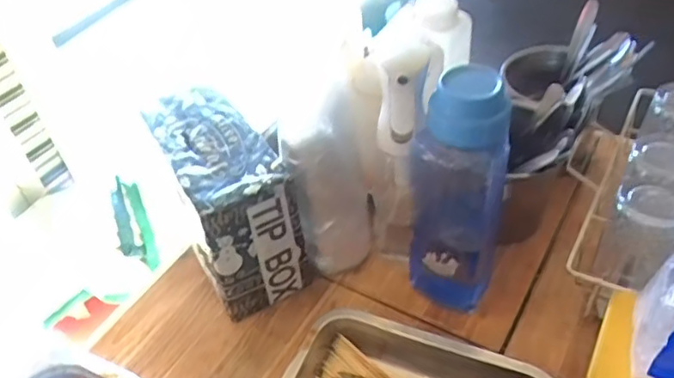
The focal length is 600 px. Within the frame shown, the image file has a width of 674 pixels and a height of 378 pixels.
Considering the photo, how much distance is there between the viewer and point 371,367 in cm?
60.6

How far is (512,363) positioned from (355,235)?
0.733 ft

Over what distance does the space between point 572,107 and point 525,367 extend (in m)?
0.275

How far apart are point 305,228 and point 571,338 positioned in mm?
308

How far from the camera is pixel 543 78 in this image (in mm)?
827

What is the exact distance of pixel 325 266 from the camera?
703mm

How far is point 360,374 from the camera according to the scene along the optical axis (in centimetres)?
60.0

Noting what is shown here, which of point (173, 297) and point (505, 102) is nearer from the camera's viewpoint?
point (505, 102)

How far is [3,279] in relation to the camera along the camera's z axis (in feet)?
4.007

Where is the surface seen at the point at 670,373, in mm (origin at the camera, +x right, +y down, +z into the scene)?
(247, 136, 441)

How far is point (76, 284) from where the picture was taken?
3.997 ft

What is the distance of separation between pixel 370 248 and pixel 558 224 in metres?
0.234

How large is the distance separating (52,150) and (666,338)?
48.47 inches

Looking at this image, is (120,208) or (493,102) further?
(120,208)

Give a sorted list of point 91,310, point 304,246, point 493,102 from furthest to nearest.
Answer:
1. point 91,310
2. point 304,246
3. point 493,102

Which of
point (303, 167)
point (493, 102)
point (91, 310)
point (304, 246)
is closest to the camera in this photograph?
point (493, 102)

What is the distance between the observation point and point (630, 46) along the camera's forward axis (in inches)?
28.15

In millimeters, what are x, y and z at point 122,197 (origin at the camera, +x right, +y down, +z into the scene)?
(-433, 16, 1206)

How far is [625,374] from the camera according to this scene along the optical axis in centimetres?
48.3

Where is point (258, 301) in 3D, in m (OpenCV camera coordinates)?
(-0.088, 0.126, 0.670)

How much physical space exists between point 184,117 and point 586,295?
485 mm

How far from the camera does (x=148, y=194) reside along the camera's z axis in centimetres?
123.0
